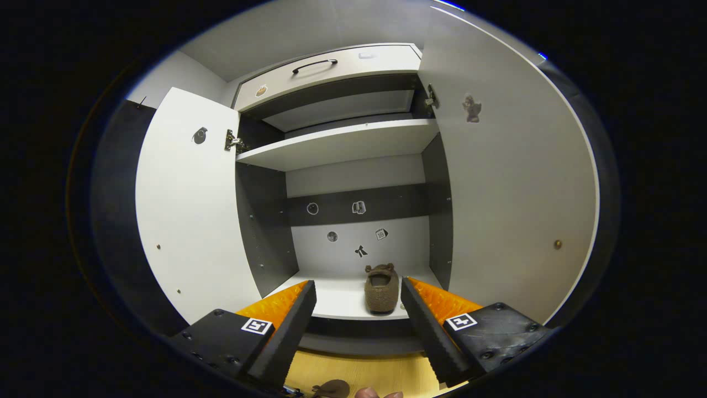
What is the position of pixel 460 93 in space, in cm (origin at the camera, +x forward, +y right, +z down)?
(16.5, 14.5, -17.1)

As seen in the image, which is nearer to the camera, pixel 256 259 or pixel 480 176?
pixel 480 176

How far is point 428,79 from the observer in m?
0.240

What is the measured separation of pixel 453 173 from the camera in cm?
27.6

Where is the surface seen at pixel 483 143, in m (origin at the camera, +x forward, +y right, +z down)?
(0.161, 0.155, -0.081)

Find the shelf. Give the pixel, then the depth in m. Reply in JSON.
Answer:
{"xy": [337, 301], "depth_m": 0.402}

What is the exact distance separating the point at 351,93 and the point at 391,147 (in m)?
0.200

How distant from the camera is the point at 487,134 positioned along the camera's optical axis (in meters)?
0.144

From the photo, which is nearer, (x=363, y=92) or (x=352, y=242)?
(x=363, y=92)

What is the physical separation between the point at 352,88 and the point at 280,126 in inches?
12.66

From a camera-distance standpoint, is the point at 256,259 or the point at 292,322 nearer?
the point at 292,322

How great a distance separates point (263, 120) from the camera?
0.460 m

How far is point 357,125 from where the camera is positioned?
0.317 metres

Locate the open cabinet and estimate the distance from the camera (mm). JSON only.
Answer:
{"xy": [353, 143], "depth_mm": 399}

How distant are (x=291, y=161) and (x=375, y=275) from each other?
44.2cm

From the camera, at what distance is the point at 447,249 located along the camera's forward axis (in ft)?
1.179

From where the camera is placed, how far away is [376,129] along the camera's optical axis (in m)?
0.314

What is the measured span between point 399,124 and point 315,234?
0.508 m

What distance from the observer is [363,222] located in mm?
613
